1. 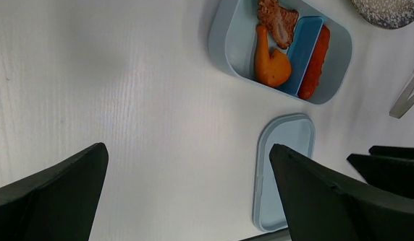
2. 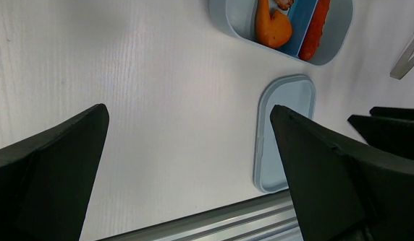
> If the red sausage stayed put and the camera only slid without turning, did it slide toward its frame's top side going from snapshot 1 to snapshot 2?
no
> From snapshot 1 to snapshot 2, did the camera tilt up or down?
down
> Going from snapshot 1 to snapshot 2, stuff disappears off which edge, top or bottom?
top
